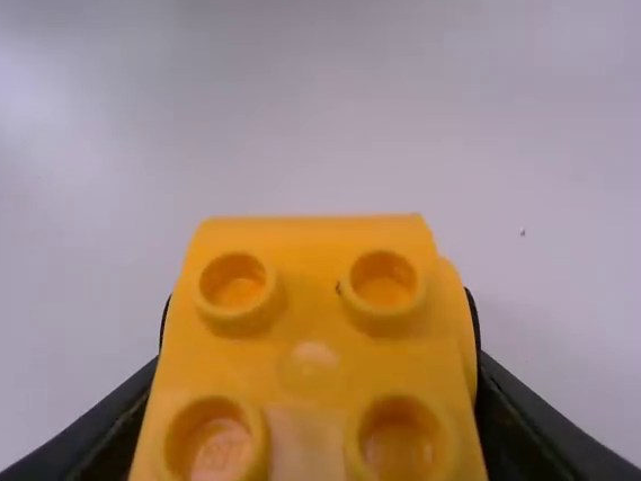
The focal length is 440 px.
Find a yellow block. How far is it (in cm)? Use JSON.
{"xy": [312, 329], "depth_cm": 6.7}
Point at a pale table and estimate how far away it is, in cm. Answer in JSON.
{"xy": [318, 109], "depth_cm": 18.3}
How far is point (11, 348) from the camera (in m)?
0.122
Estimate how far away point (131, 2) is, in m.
0.270
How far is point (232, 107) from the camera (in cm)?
18.9
